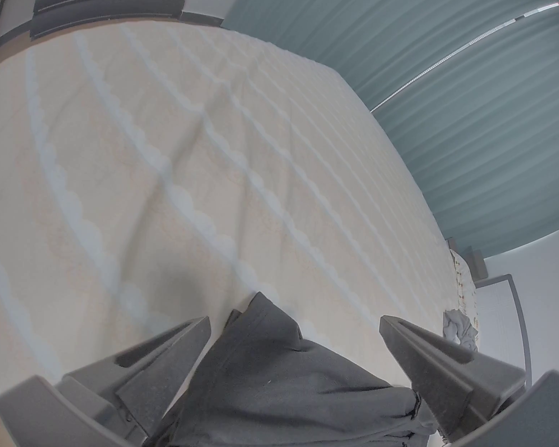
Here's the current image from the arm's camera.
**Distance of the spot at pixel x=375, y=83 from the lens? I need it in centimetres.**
104.4

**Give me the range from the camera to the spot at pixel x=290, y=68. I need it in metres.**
0.440

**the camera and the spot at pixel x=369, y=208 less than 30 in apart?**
Yep.

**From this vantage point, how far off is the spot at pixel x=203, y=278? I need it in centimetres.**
13.5

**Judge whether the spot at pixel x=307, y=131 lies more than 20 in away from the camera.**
Nope.

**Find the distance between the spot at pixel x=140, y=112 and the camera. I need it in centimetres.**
14.8

